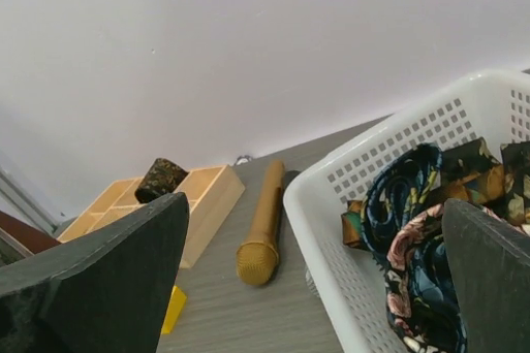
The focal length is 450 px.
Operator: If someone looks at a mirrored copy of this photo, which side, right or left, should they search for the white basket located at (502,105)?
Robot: Left
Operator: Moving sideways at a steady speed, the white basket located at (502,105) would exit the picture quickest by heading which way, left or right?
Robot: Right
